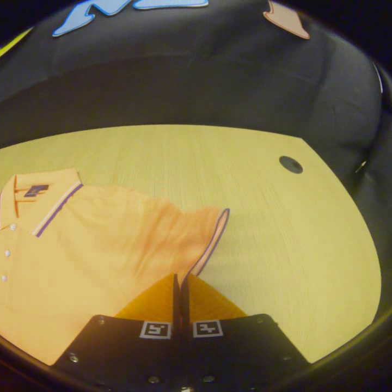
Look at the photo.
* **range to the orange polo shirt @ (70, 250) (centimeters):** 14.3
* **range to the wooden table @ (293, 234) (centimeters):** 20.0
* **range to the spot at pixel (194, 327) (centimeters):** 5.9
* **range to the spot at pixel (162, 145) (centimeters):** 31.9
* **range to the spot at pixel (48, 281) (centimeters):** 11.3
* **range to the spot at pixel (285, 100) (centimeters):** 34.1
